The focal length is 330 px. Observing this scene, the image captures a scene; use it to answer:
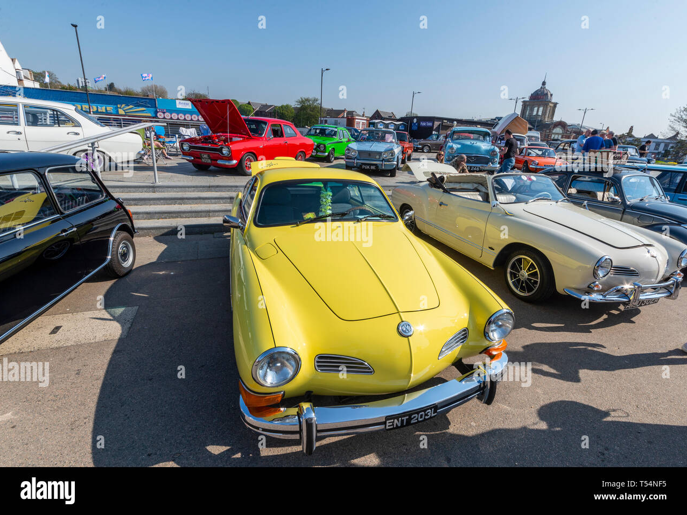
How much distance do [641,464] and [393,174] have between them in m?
11.0

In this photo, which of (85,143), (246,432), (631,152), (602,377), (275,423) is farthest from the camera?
(631,152)

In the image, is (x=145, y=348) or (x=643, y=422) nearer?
(x=643, y=422)

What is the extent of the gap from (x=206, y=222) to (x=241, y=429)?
17.5 feet

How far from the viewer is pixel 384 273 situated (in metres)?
2.63

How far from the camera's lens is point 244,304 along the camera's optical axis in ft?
7.62

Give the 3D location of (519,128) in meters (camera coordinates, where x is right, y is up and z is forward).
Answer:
(11.21, 8.22, 20.93)

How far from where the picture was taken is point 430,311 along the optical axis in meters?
2.32

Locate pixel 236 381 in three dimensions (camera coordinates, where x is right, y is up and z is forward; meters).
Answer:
(-0.89, -1.04, 2.75)

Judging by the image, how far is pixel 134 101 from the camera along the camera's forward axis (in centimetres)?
3490

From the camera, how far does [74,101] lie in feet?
105

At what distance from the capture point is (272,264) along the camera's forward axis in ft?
9.05

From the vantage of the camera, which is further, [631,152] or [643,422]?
[631,152]

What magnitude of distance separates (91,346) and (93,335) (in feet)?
0.64

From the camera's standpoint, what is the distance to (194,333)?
3.34 meters

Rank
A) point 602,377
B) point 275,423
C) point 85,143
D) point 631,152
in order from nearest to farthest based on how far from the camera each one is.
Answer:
point 275,423 < point 602,377 < point 85,143 < point 631,152

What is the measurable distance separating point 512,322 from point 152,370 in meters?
2.96

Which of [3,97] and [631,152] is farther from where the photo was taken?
[631,152]

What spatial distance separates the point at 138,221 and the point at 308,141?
6532 millimetres

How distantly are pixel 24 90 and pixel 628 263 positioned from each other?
4170 cm

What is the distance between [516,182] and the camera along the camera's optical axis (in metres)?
5.16

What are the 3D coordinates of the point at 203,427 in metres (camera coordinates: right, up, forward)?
(-0.99, -1.20, 2.32)

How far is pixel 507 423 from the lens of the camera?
2500 mm
